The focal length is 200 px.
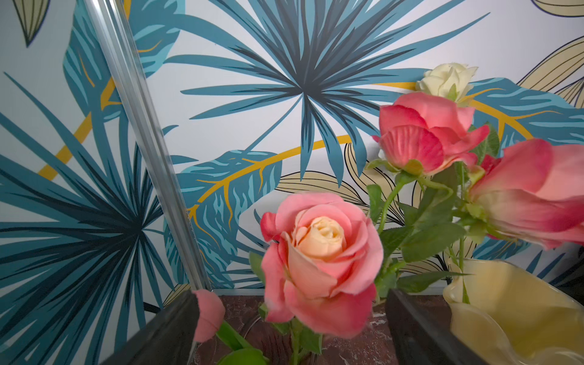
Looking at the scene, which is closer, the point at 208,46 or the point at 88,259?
the point at 88,259

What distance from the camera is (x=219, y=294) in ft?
1.783

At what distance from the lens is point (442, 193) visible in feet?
0.504

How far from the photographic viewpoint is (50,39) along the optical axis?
0.252 metres

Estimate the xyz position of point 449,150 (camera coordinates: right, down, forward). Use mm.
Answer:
(107, -20, 140)

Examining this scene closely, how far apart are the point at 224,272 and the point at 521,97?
2.382 ft

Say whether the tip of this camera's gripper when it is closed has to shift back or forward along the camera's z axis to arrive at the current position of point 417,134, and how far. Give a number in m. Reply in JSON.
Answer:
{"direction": "forward", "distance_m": 0.050}

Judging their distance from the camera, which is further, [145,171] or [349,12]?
[145,171]

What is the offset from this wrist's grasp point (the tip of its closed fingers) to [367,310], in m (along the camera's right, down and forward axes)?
(0.041, 0.016, 0.017)

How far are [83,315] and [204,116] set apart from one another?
33.2 cm

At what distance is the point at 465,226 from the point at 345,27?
325mm

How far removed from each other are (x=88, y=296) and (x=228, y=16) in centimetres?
44.1

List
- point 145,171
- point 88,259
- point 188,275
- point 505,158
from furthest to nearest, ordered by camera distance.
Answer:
point 188,275, point 145,171, point 88,259, point 505,158

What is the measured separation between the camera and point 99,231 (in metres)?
0.305

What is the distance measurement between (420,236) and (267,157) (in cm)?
31.6

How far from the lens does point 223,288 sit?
56.4cm

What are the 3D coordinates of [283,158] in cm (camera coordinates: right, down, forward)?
(-1.8, -4.5, 42.3)

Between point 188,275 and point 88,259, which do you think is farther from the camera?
point 188,275

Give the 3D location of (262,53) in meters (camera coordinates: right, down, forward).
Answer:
(-0.050, -0.203, 0.347)

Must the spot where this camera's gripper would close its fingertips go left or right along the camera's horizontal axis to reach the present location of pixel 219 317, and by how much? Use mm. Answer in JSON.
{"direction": "left", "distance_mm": 68}

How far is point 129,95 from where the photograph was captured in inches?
13.69

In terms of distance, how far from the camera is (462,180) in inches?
5.66

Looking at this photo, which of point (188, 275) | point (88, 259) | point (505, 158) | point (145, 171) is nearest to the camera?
point (505, 158)

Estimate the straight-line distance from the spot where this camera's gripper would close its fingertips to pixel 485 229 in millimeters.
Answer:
140

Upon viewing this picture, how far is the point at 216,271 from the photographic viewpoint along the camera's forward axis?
0.556 meters

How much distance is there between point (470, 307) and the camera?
0.253 metres

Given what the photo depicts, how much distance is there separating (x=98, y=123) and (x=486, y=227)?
0.471 meters
